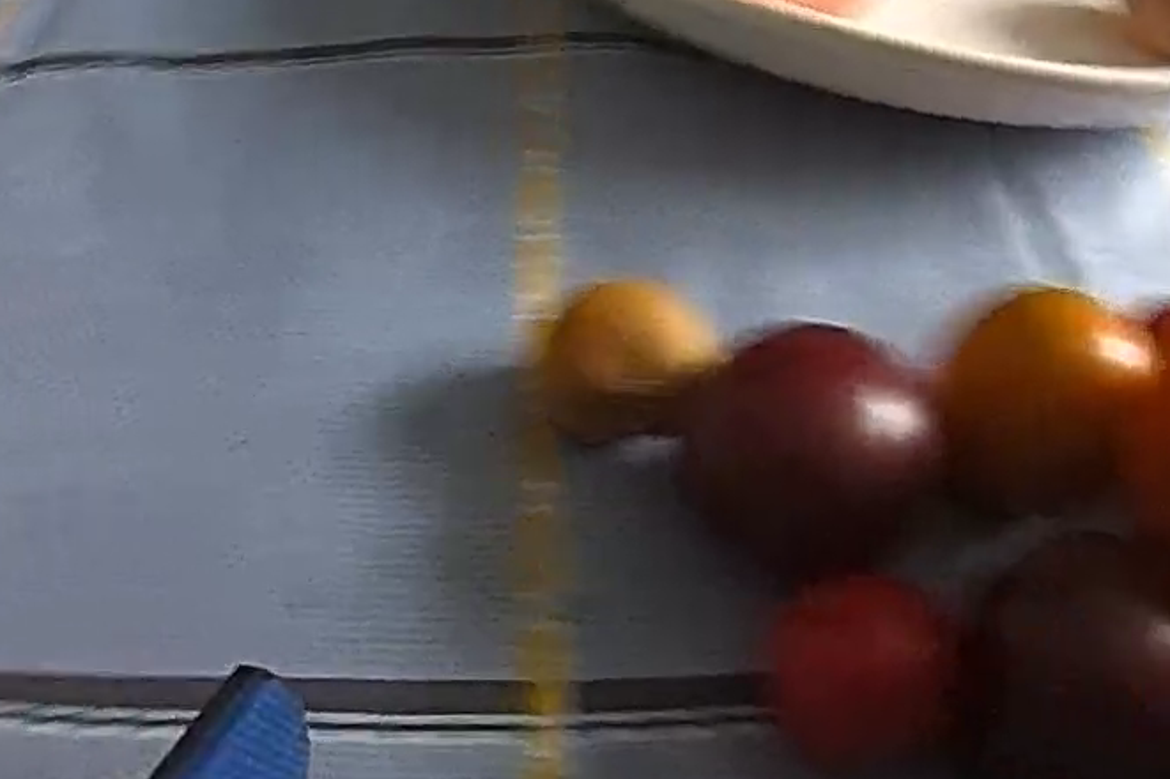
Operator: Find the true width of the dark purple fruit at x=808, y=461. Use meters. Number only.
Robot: 0.04
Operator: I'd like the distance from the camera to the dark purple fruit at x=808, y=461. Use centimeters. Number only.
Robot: 15
